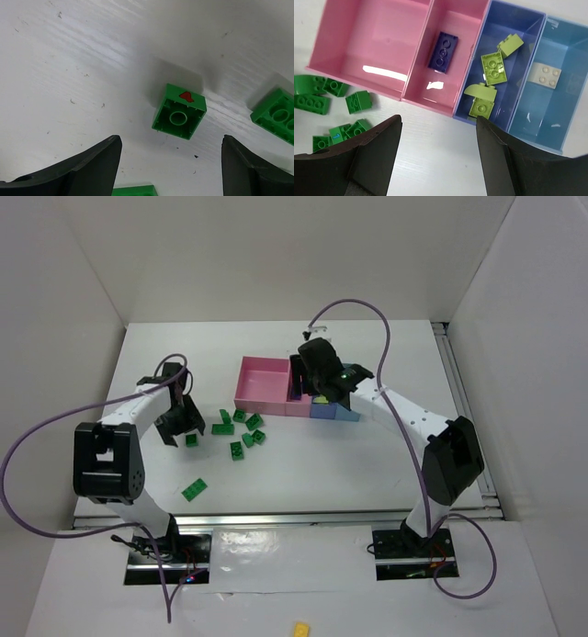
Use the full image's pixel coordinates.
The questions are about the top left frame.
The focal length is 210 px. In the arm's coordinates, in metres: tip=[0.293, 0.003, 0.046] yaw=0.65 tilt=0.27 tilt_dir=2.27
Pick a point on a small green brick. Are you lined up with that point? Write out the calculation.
Small green brick: at (179, 111)
Going straight down, the gripper lands at: (164, 127)
Offset right in the picture ≈ 0.011 m
Offset up in the picture ≈ 0.016 m
Picture right, in the arm's axes = (cos(yaw), sin(yaw)) = (cos(0.65), sin(0.65)) = (0.796, 0.605)
Picture up, in the arm's axes = (-sin(yaw), cos(yaw)) = (-0.605, 0.796)
Move = offset right × picture right + offset up × picture up = 0.011 × (0.796, 0.605) + 0.016 × (-0.605, 0.796) = (-0.001, 0.019) m
New position = tip + move = (0.293, 0.003) + (-0.001, 0.019) = (0.292, 0.022) m
Distance to move = √((-0.001)² + 0.019²) = 0.019 m
Lined up (within 0.02 m)? 0.019 < 0.02, so yes
